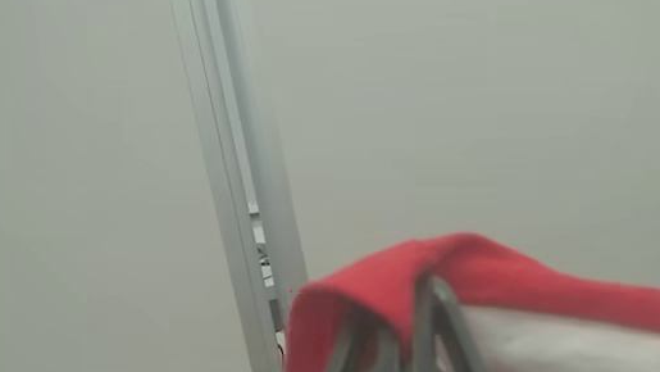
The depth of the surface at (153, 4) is 66.3 cm.
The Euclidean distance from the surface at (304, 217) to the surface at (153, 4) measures 25.7 cm.
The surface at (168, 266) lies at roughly 64.0 cm from the camera.
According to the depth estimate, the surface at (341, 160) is 70.5 cm from the camera.
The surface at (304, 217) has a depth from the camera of 69.0 cm.
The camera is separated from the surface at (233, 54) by 68.5 cm.
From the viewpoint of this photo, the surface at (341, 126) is 70.9 cm away.
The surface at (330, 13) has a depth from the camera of 71.7 cm.
